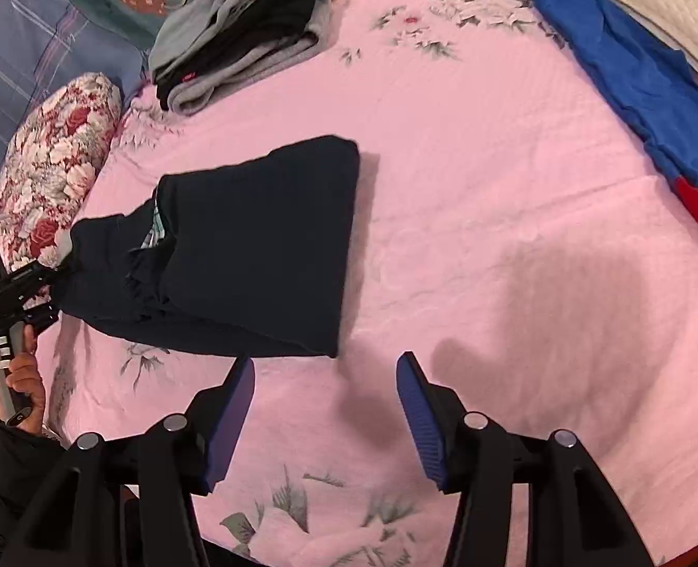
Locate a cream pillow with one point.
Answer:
(655, 8)

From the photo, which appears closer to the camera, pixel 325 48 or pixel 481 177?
pixel 481 177

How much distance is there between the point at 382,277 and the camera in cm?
19.2

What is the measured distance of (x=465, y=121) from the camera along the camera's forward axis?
222 mm

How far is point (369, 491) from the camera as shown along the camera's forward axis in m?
0.127

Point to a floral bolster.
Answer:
[56, 164]

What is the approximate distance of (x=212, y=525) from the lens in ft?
0.427

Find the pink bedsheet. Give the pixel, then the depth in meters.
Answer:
[488,231], 0.179 meters

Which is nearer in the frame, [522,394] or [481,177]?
[522,394]

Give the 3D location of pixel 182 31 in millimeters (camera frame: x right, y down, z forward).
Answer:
(-232, -365, 305)

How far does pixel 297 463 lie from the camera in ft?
0.477

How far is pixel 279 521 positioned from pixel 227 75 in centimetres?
47.8

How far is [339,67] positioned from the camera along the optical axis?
0.313 metres

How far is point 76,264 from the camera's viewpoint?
0.289m

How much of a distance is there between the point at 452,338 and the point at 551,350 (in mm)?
53

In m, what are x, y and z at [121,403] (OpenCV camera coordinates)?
(-0.197, 0.107, 0.213)

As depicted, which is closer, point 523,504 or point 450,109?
point 523,504

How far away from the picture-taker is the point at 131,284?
0.241 metres

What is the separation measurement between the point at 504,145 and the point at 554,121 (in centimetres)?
5.9

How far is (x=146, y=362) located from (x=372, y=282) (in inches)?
7.82
